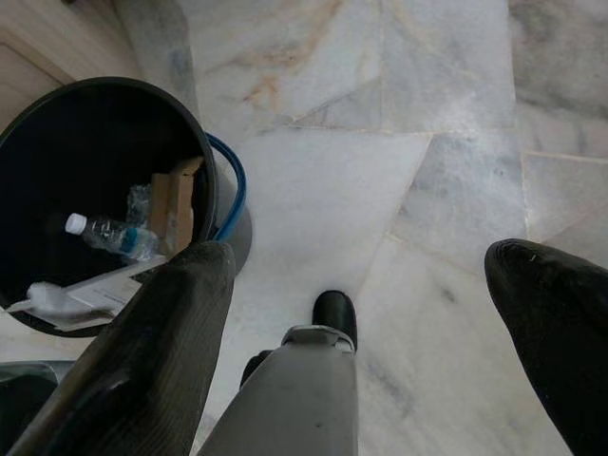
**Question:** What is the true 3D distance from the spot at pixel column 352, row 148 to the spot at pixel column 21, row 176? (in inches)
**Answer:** ~18.8 inches

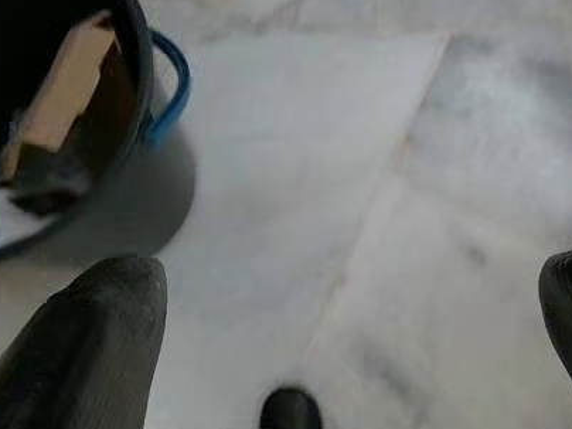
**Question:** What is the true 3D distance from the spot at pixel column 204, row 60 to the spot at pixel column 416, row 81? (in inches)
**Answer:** ~10.2 inches

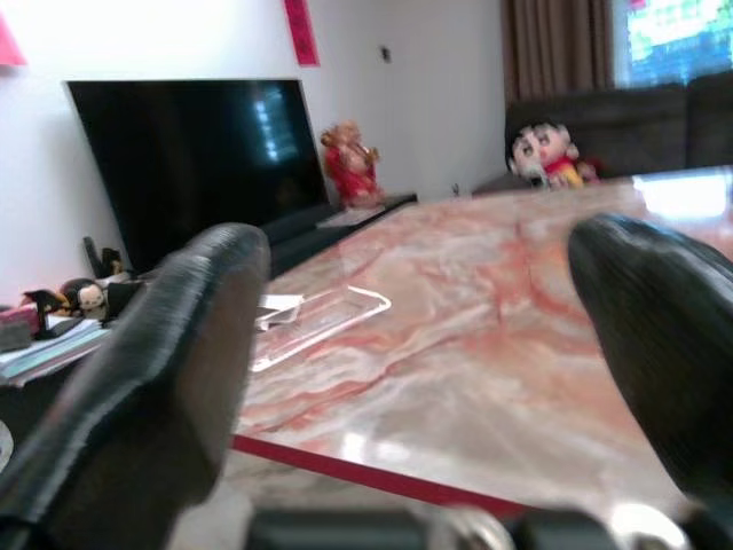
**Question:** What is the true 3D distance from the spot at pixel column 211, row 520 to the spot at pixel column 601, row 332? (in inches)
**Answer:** ~3.1 inches

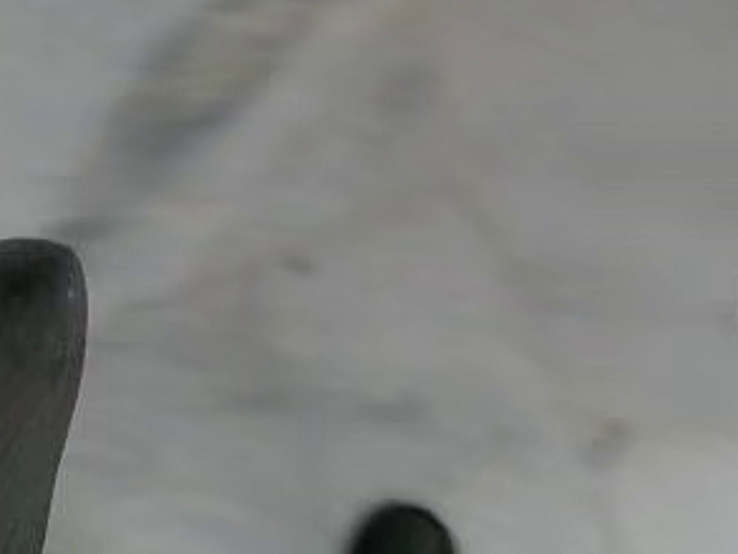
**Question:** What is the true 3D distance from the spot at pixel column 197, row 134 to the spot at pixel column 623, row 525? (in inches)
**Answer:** ~14.4 inches

